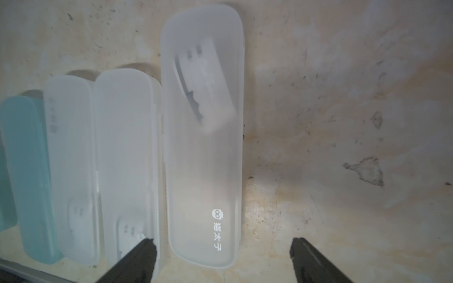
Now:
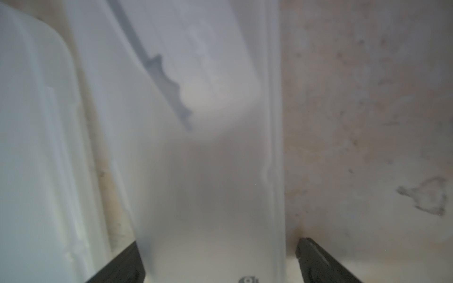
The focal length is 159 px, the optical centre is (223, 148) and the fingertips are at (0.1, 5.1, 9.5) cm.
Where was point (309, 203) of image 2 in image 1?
[283, 172]
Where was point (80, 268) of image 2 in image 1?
[151, 196]
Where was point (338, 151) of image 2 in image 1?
[298, 138]
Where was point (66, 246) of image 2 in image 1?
[148, 183]
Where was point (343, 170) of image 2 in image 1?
[303, 150]
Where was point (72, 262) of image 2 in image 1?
[148, 192]
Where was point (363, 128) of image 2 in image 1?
[313, 124]
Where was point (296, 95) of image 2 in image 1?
[270, 106]
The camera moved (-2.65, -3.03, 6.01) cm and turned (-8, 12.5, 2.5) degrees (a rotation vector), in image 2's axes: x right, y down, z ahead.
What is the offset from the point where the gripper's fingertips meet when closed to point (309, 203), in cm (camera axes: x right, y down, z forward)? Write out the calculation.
Match in image 1: (283, 172)
Lens distortion: small
Corrected for the turn = (283, 172) rotated by (8, -12.5, -2.5) degrees = (246, 147)
Disparity in x = 246 - 309 = -63 px
Pixels from centre = 246 - 223 = 23 px
Depth = (focal length × move right - pixels from centre × move ahead) / disparity = (159 × (-2.65) - 23 × 6.01) / (-63) = (-421.35 - 138.23) / (-63) = -559.58 / (-63) = 8.9 cm
Right of the camera ≈ 4.8 cm
Down from the camera ≈ 2.9 cm
From the fingertips = (right, down, depth) - fingertips = (4.8, 2.9, 8.9) - (0.1, 5.1, 9.5) = (4.7, -2.2, -0.6) cm
Would closing now pinch that exact spot? no
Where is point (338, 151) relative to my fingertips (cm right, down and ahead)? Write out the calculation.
Match in image 1: (298, 138)
Lens distortion: small
Corrected for the turn = (298, 138) rotated by (8, -12.5, -2.5) degrees = (259, 114)
Disparity in x = 259 - 338 = -79 px
Pixels from centre = 259 - 223 = 36 px
Depth = (focal length × move right - pixels from centre × move ahead) / disparity = (159 × (-2.65) - 36 × 6.01) / (-79) = (-421.35 - 216.36) / (-79) = -637.71 / (-79) = 8.1 cm
Right of the camera = (x - centre x) × depth / focal length = (338 - 223) × 8.1 / 159 = 5.9 cm
Down from the camera = (y - centre y) × depth / focal length = (151 - 148) × 8.1 / 159 = 0.2 cm
From the fingertips = (right, down, depth) - fingertips = (5.9, 0.2, 8.1) - (0.1, 5.1, 9.5) = (5.8, -4.9, -1.4) cm
Would closing now pinch that exact spot? no
